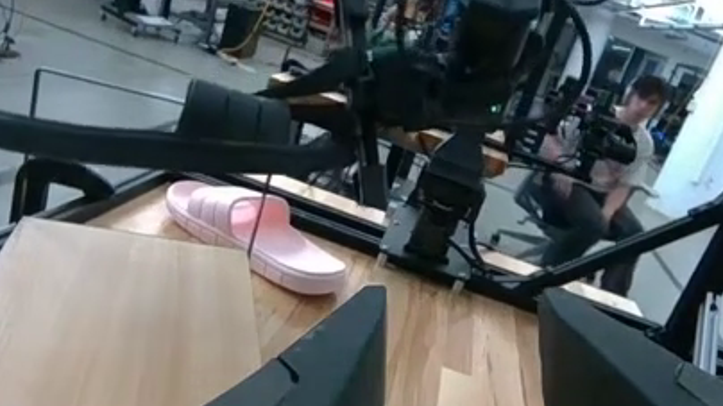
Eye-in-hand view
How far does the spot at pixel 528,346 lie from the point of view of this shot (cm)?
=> 68.9 centimetres.
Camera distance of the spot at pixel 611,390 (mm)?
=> 68 millimetres.
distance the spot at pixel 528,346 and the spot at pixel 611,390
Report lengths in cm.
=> 66.3 centimetres.
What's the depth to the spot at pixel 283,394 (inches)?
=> 2.7 inches.
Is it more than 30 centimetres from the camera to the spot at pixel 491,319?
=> Yep.
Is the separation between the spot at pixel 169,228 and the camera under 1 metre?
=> Yep.
